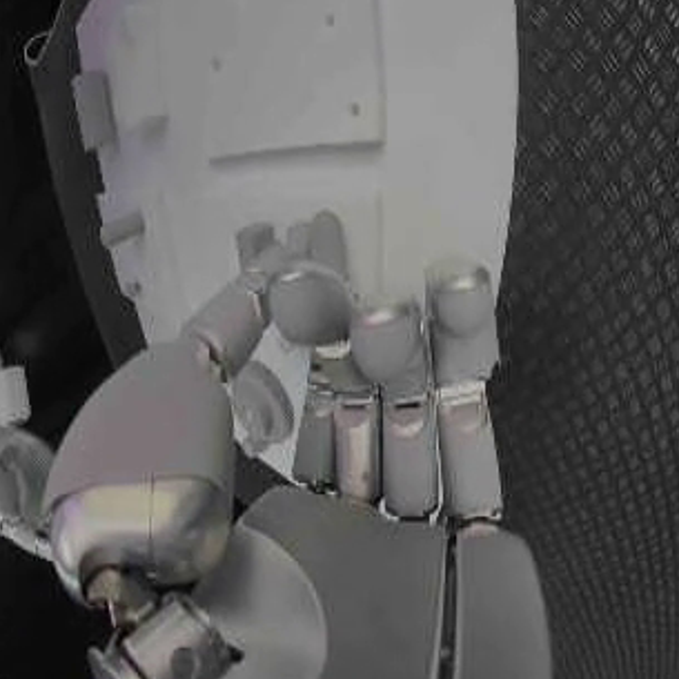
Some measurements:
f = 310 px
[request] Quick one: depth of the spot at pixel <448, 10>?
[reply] Roughly 7.6 centimetres.
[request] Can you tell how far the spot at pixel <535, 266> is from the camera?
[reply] Roughly 10.4 centimetres.
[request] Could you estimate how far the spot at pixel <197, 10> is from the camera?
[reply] Roughly 11.0 centimetres.
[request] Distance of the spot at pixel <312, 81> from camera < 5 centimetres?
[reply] No.
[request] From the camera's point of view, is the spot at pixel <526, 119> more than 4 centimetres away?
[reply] Yes.
